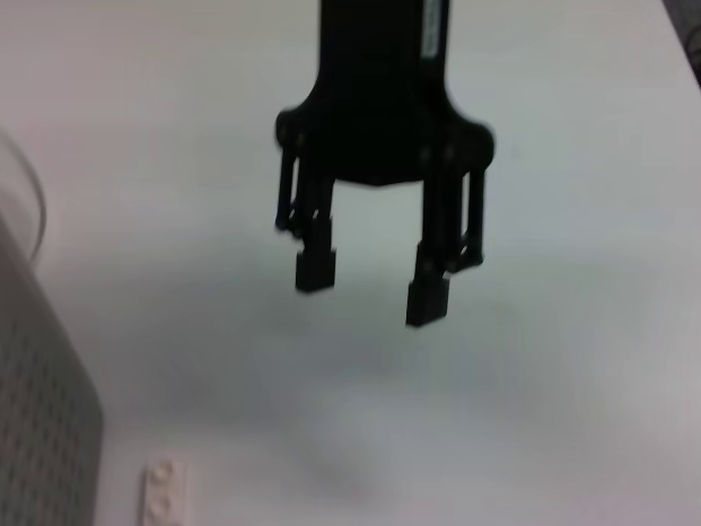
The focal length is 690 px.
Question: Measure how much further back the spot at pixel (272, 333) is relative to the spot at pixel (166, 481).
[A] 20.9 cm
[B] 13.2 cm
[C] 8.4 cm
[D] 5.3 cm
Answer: [D] 5.3 cm

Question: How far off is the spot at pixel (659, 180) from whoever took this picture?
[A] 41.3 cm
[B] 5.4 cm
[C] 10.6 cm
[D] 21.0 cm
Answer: [A] 41.3 cm

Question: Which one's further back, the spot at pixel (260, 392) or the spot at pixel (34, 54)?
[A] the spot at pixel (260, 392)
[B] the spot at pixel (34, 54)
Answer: [B] the spot at pixel (34, 54)

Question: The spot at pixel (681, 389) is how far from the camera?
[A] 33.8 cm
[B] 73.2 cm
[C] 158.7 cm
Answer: [A] 33.8 cm

